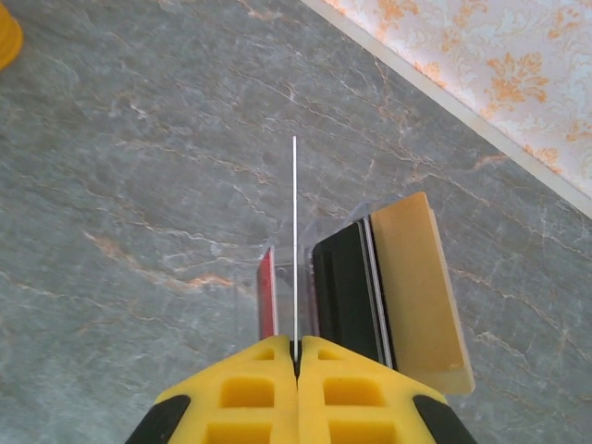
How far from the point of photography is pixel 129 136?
1.027 feet

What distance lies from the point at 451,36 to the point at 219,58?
0.732 feet

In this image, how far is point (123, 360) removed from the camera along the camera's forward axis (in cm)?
24.6

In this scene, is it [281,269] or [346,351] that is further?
[281,269]

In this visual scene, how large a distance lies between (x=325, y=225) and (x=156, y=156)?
0.507 ft

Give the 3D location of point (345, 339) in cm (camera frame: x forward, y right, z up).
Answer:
(18.6, 2.4, -6.2)

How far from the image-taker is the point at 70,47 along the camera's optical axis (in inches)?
13.62

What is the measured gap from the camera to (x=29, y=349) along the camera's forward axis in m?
0.244

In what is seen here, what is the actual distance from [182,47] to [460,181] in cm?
29.5

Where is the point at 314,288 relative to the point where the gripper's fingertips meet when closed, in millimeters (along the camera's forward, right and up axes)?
(124, 9, -6)

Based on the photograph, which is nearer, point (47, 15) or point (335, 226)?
point (335, 226)

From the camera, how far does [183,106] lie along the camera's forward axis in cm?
32.9

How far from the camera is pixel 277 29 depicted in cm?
37.6

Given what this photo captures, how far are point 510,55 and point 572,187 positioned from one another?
0.134m

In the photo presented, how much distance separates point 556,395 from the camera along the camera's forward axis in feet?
0.847

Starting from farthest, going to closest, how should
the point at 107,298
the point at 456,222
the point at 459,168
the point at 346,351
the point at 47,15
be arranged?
the point at 47,15 > the point at 459,168 > the point at 456,222 > the point at 107,298 > the point at 346,351

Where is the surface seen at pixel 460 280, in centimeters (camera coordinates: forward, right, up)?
(28.6, 12.7, -4.9)

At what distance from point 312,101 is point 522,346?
0.885 ft

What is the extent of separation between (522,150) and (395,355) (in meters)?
0.275

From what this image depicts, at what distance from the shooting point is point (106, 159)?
11.93 inches

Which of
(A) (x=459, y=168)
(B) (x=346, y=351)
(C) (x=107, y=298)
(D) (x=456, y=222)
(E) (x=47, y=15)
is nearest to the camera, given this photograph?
(B) (x=346, y=351)

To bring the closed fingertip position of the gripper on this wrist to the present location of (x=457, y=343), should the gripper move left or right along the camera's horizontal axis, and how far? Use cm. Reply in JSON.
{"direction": "right", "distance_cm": 6.6}

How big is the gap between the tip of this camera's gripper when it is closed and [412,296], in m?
0.096

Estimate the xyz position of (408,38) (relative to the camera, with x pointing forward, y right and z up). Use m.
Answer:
(0.371, 0.112, 0.187)

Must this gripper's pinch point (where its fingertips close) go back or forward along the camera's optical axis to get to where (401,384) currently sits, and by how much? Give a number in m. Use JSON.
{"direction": "back", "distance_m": 0.027}

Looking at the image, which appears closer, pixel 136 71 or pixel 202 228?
pixel 202 228

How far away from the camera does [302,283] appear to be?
0.891 ft
